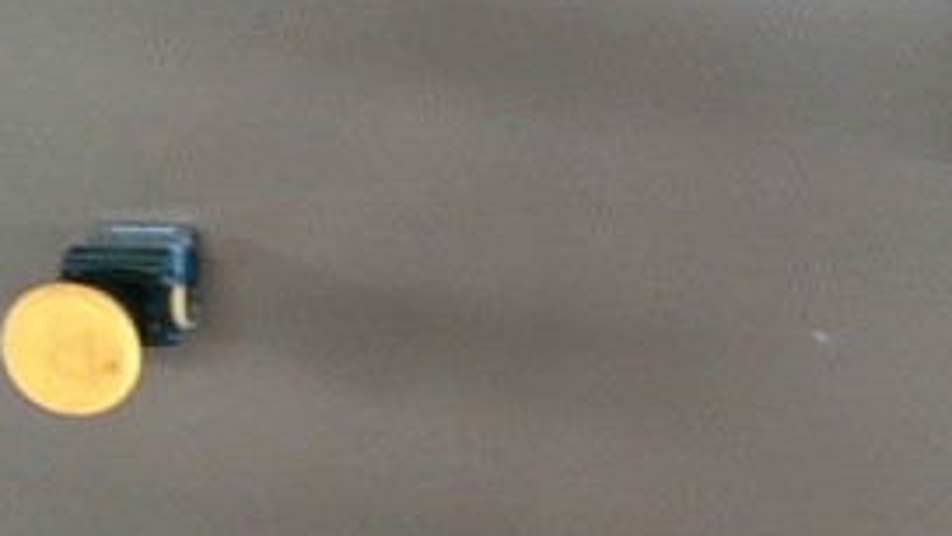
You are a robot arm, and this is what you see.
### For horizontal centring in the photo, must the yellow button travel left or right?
right

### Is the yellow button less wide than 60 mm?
Yes.

